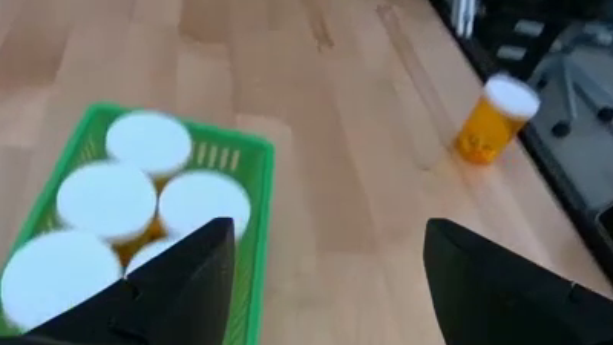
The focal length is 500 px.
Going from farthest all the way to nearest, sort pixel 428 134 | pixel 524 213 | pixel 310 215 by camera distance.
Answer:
pixel 428 134 → pixel 524 213 → pixel 310 215

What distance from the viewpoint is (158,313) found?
6.5 centimetres

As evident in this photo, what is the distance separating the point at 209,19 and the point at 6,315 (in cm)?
37.5

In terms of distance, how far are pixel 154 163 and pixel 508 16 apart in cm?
66.0

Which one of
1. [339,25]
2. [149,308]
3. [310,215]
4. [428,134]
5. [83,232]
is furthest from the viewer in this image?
[339,25]

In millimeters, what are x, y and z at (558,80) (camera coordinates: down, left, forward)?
(-437, -1185, 2404)

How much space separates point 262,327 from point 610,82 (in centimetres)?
286.5

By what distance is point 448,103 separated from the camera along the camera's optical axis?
1.678 feet

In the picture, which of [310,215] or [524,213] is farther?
[524,213]

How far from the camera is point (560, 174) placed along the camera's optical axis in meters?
0.469

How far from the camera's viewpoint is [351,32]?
556 mm

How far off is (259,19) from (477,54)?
267 mm

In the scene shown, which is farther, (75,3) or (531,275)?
(75,3)

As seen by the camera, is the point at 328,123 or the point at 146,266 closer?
the point at 146,266

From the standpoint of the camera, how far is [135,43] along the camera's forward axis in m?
0.428

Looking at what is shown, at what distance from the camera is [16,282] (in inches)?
7.41

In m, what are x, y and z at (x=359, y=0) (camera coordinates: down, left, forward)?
(-0.216, -0.065, 0.619)

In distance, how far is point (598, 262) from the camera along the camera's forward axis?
409mm

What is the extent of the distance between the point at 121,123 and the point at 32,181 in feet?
0.284

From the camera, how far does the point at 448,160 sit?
1.458 feet

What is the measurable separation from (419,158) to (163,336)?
38.7 cm

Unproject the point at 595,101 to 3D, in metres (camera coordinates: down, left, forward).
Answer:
(-0.337, -1.361, 2.420)

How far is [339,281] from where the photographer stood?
0.320 metres
